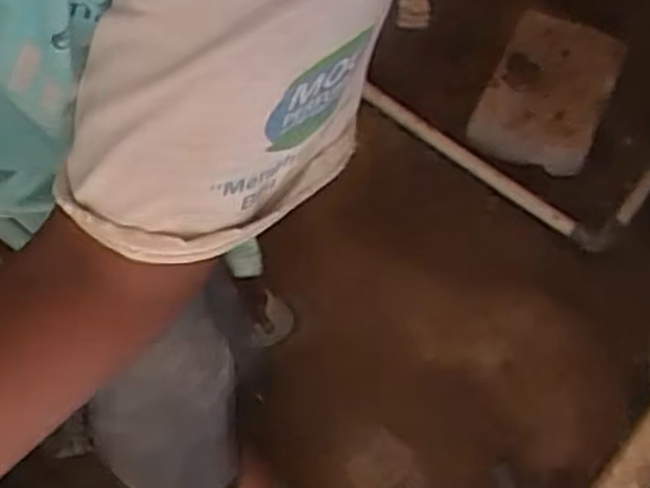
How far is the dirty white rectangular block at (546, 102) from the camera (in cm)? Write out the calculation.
Edges: (574, 21), (517, 163)
Actual size ≈ 27.3 cm
Size in pixels = √((574 - 517)² + (163 - 21)²) = 153 px
Focal length ≈ 830 px
Depth = focal length · actual size / size in pixels = 830 · 27.3 / 153 = 148.1 cm
